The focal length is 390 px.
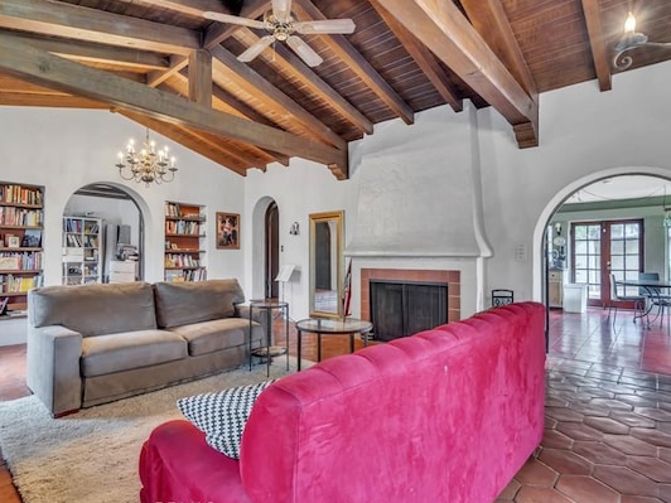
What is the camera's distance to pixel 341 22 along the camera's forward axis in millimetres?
2702

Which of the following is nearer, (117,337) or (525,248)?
(117,337)

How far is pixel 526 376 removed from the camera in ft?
6.93

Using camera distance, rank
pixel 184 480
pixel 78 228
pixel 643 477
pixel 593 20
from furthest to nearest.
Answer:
1. pixel 78 228
2. pixel 593 20
3. pixel 643 477
4. pixel 184 480

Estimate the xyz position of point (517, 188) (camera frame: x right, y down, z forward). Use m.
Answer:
(2.17, -0.75, 4.55)

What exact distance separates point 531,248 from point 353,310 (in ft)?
8.52

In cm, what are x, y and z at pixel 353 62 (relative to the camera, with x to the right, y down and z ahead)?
(20, -199, 406)

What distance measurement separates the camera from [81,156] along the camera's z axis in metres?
5.78

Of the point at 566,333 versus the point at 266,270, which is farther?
the point at 266,270

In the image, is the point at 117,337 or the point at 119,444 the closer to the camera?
the point at 119,444

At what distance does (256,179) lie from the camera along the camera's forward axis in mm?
7754

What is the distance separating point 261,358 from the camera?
429cm

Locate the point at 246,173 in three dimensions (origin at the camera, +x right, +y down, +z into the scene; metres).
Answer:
(-1.81, -1.60, 7.93)

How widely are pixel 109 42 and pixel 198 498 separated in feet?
14.1

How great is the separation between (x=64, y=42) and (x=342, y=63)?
291 centimetres

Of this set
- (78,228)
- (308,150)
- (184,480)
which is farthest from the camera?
(78,228)

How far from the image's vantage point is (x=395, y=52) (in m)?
4.06

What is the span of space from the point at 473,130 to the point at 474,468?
4.06 m

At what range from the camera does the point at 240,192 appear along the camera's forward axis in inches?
312

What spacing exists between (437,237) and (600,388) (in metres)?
2.28

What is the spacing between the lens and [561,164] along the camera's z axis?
423cm

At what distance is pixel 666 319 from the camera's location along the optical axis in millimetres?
7149

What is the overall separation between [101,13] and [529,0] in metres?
3.78
